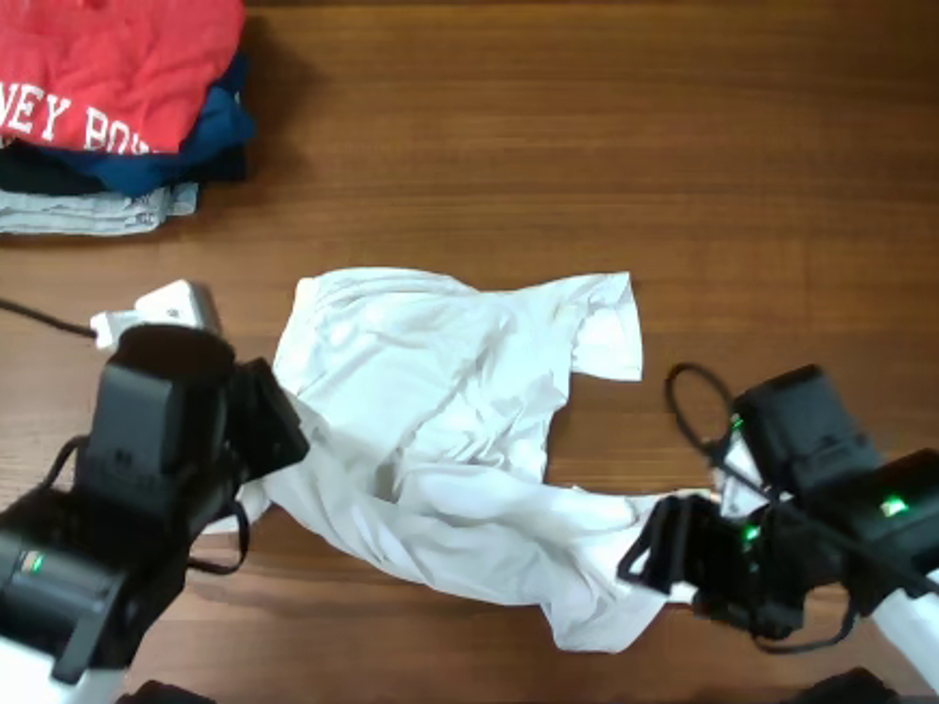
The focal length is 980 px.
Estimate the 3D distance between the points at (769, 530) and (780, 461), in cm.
5.1
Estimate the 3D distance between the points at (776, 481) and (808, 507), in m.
0.054
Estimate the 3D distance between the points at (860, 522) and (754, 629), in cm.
20.2
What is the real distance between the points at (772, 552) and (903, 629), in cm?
12.5
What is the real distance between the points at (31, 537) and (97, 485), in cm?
4.7
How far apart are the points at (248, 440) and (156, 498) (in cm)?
11.4
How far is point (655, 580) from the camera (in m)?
0.657
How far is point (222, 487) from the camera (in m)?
0.554
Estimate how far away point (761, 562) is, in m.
0.619
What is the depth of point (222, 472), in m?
0.556
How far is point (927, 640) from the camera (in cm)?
48.4
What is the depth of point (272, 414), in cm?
59.8
